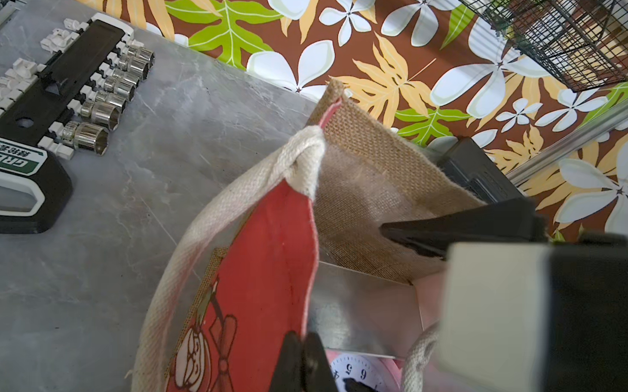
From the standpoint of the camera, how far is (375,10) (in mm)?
498

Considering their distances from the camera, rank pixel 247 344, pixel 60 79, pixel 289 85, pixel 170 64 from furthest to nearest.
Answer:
pixel 289 85
pixel 170 64
pixel 60 79
pixel 247 344

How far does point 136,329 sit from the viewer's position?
0.26 metres

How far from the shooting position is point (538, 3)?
0.49 metres

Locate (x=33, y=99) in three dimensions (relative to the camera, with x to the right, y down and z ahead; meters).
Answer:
(-0.299, -0.096, 0.290)

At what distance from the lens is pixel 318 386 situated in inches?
2.84

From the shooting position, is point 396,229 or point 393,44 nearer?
point 396,229

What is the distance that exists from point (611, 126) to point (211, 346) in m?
1.02

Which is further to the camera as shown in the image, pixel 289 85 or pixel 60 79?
pixel 289 85

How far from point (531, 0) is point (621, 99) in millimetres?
439

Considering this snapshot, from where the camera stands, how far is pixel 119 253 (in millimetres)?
278

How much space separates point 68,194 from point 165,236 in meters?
0.10

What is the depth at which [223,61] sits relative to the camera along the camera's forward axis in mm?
540

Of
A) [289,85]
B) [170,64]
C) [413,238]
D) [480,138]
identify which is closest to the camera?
[413,238]

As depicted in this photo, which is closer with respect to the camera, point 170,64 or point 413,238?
point 413,238

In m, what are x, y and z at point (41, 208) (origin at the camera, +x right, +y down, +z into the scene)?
(-0.245, 0.010, 0.247)

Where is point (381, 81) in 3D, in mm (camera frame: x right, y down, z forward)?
(141, -228, 613)

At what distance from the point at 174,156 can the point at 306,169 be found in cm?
30.1

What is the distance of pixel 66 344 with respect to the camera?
0.746ft

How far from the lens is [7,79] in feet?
0.95

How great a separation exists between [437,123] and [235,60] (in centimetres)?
49.7

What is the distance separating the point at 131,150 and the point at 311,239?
1.060 ft

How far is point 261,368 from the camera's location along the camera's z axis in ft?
0.34
